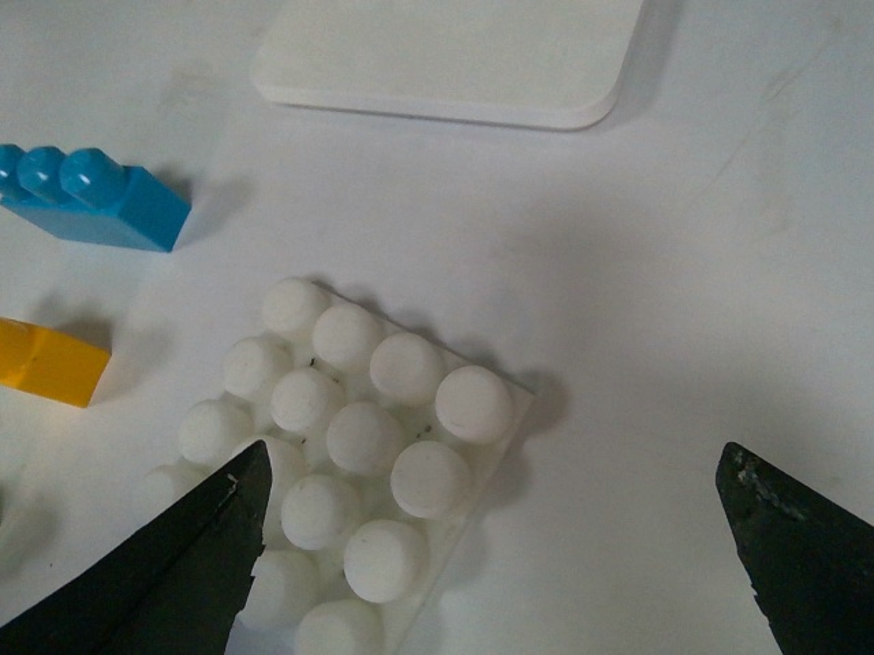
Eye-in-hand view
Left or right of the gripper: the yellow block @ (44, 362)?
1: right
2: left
2
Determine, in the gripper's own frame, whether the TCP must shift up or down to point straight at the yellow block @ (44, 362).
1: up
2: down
2
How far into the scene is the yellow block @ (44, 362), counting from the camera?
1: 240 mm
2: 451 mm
1
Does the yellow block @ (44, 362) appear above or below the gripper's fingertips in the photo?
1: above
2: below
1
